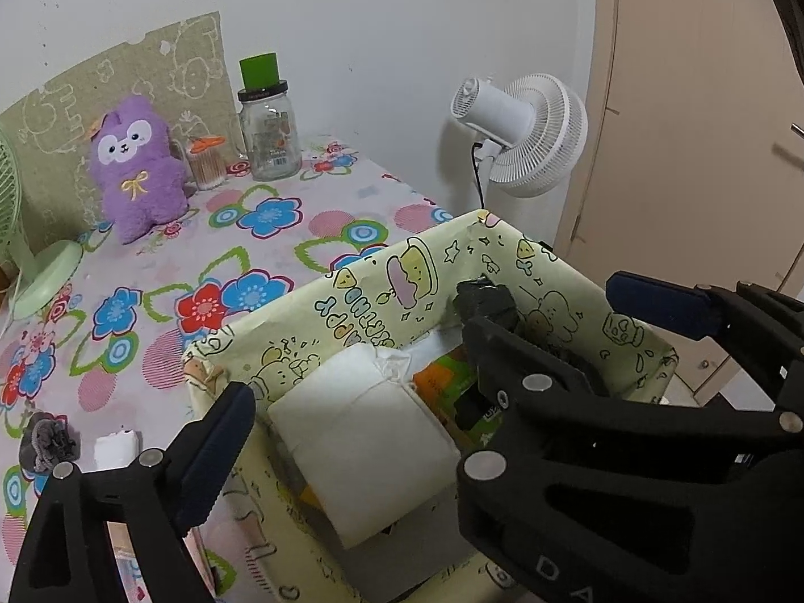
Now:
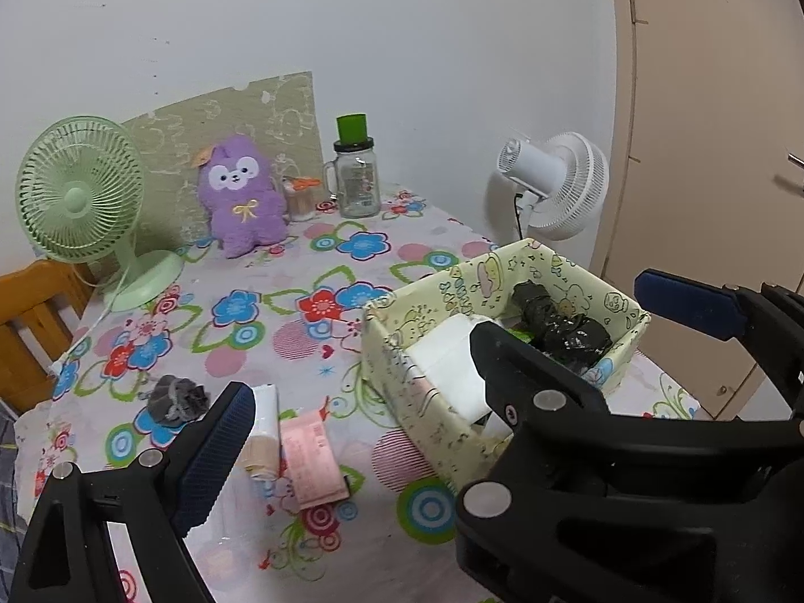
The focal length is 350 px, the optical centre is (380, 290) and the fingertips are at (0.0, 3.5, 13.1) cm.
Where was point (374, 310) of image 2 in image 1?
[196, 363]
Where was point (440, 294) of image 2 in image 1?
[320, 317]
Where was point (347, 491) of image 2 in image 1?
[214, 589]
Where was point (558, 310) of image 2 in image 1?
[526, 327]
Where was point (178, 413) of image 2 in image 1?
[45, 464]
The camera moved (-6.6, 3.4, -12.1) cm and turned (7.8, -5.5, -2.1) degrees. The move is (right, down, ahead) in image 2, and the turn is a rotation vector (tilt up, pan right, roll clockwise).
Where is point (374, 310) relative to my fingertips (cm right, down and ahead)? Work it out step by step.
Same point in image 1: (196, 363)
Lens distortion: too large to triangulate
Depth ≈ 26.5 cm
Right of the camera = (x - centre x) × depth / focal length = (374 - 380) × 26.5 / 350 = -0.5 cm
Down from the camera = (y - centre y) × depth / focal length = (310 - 290) × 26.5 / 350 = 1.5 cm
From the fingertips = (right, down, depth) - fingertips = (-0.5, 1.5, 26.5) - (0.0, 3.5, 13.1) = (-0.5, -2.0, 13.4) cm
If I closed now, would that point be between the fingertips? no
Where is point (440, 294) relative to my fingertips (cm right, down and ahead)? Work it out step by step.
Same point in image 1: (320, 317)
Lens distortion: small
With the camera's turn undone = (320, 317) rotated by (-7.8, 5.5, 2.1) degrees = (352, 364)
Shift in x = 352 - 440 = -88 px
Pixels from centre = 352 - 380 = -28 px
Depth = (focal length × move right - pixels from centre × move ahead) / shift = (350 × (-6.6) - (-28) × (-12.1)) / (-88) = (-2310 - 338.8) / (-88) = -2648.8 / (-88) = 30.1 cm
Right of the camera = (x - centre x) × depth / focal length = (440 - 380) × 30.1 / 350 = 5.2 cm
Down from the camera = (y - centre y) × depth / focal length = (294 - 290) × 30.1 / 350 = 0.3 cm
From the fingertips = (right, down, depth) - fingertips = (5.2, 0.3, 30.1) - (0.0, 3.5, 13.1) = (5.2, -3.2, 17.0) cm
If I closed now, would that point be between the fingertips? no
